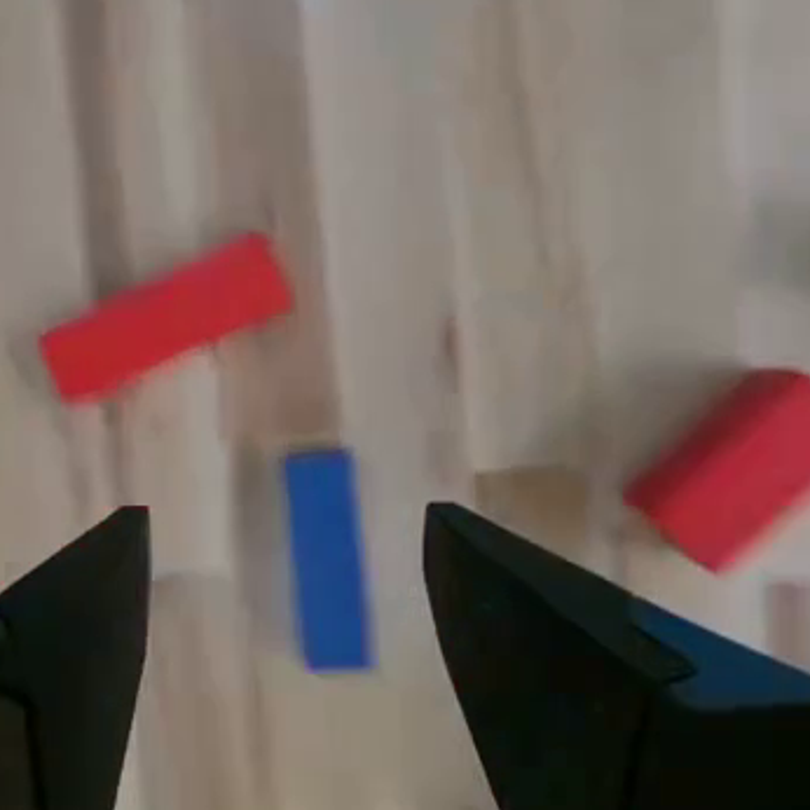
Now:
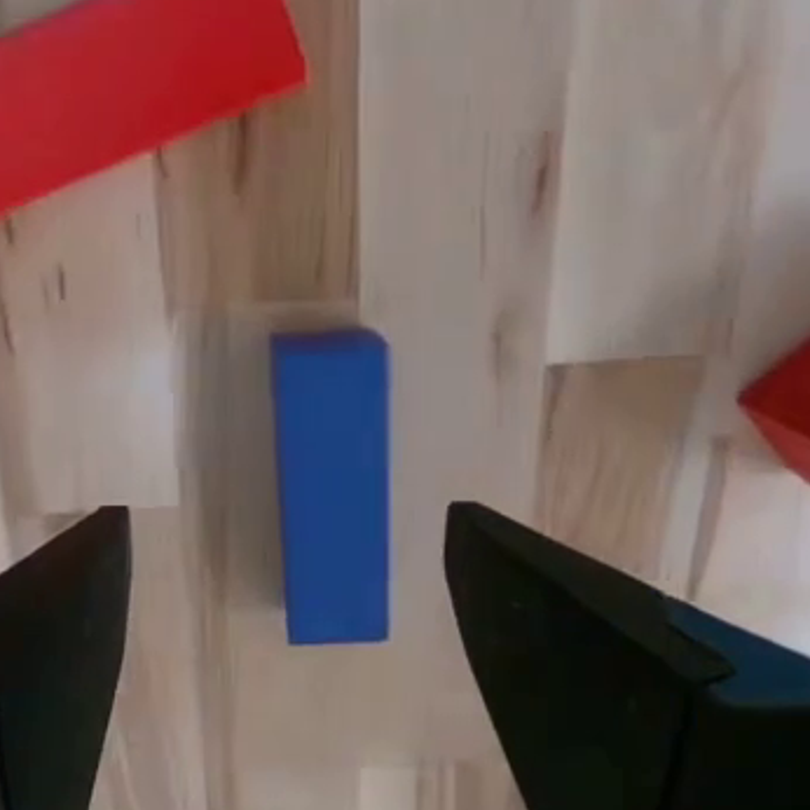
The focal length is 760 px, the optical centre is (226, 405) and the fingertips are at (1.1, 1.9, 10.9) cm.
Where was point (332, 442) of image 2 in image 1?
[323, 520]
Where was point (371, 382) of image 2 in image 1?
[351, 484]
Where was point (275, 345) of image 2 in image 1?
[288, 460]
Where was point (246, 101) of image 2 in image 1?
[260, 314]
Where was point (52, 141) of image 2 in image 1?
[155, 340]
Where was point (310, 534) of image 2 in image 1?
[311, 583]
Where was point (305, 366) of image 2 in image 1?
[307, 472]
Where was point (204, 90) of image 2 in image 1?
[237, 309]
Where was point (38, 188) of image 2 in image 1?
[148, 365]
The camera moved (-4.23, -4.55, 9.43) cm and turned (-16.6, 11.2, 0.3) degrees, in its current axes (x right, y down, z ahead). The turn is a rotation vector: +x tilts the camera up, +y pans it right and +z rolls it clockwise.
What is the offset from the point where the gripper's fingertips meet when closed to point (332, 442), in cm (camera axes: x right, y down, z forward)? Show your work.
In image 1: (323, 520)
Lens distortion: small
Corrected for the turn = (323, 520) rotated by (16.6, -11.2, -0.3) degrees = (173, 297)
Disparity in x = 173 - 332 = -159 px
Pixels from centre = 173 - 226 = -53 px
Depth = (focal length · move right - pixels from centre · move ahead) / disparity = (760 · (-4.23) - (-53) · 9.43) / (-159) = (-3214.8 - (-499.79)) / (-159) = -2715.01 / (-159) = 17.1 cm
Right of the camera = (x - centre x) · depth / focal length = (332 - 226) · 17.1 / 760 = 2.4 cm
Down from the camera = (y - centre y) · depth / focal length = (442 - 405) · 17.1 / 760 = 0.8 cm
From the fingertips = (right, down, depth) - fingertips = (2.4, 0.8, 17.1) - (1.1, 1.9, 10.9) = (1.3, -1.1, 6.2) cm
Between the fingers? no
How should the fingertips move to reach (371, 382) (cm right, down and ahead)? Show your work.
In image 1: (351, 484)
Lens distortion: small
Corrected for the turn = (351, 484) rotated by (16.6, -11.2, -0.3) degrees = (201, 261)
Disparity in x = 201 - 371 = -170 px
Pixels from centre = 201 - 226 = -25 px
Depth = (focal length · move right - pixels from centre · move ahead) / disparity = (760 · (-4.23) - (-25) · 9.43) / (-170) = (-3214.8 - (-235.75)) / (-170) = -2979.05 / (-170) = 17.5 cm
Right of the camera = (x - centre x) · depth / focal length = (371 - 226) · 17.5 / 760 = 3.3 cm
Down from the camera = (y - centre y) · depth / focal length = (382 - 405) · 17.5 / 760 = -0.5 cm
From the fingertips = (right, down, depth) - fingertips = (3.3, -0.5, 17.5) - (1.1, 1.9, 10.9) = (2.2, -2.4, 6.6) cm
Between the fingers? no
